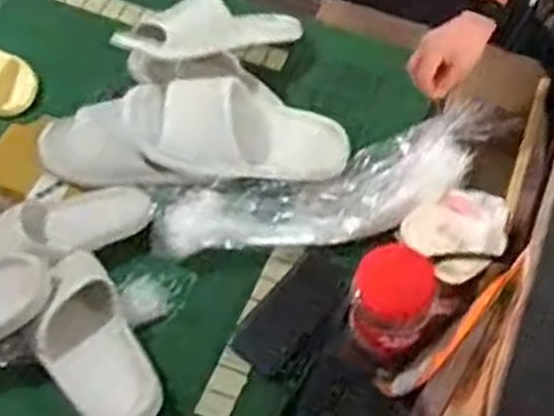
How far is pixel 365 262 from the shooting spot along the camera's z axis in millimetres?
878

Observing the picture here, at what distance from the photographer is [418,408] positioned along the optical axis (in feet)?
2.748

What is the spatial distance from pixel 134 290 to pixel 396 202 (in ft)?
1.118

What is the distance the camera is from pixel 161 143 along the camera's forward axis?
0.989m

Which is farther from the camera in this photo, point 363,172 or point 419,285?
point 363,172

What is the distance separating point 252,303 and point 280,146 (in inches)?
8.03

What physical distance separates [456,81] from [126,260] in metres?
0.489

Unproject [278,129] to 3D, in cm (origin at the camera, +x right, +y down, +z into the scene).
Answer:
(0.3, -10.1, 101.1)

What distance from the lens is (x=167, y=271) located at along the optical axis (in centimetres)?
97.5

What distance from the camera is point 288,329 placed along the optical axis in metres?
0.939

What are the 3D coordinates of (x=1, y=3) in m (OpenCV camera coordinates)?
(-0.412, -0.310, 1.225)

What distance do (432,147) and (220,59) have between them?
31.8 cm

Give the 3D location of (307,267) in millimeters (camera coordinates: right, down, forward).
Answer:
(39, 73, 975)

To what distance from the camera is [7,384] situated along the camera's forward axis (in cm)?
89.7

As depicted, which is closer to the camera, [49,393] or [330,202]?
[49,393]

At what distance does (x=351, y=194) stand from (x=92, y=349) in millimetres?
360

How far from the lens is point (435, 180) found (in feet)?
3.347

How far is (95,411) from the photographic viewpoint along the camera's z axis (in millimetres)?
883

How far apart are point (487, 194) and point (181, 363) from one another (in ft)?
1.453

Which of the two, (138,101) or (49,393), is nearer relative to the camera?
(49,393)

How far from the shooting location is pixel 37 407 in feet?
2.911
